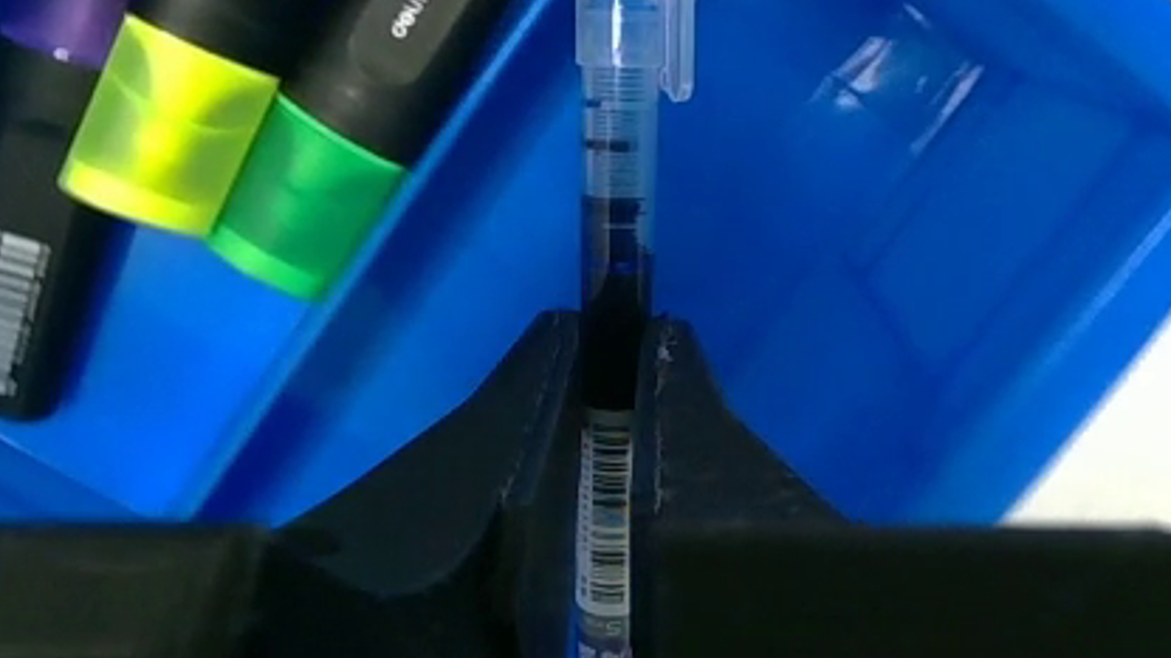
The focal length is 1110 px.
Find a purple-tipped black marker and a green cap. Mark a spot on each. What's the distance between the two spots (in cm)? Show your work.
Purple-tipped black marker: at (29, 249), depth ≈ 20.0 cm
Green cap: at (311, 193), depth ≈ 20.0 cm
Gap across the image ≈ 5.3 cm
Depth gap = 20.0 - 20.0 = 0.0 cm
Total distance = √(gap across the image² + depth gap²) = √(5.3² + 0.0²) = 5.3 cm
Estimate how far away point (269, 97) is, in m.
0.195
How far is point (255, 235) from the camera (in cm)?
20.1
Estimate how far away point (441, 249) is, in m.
0.222
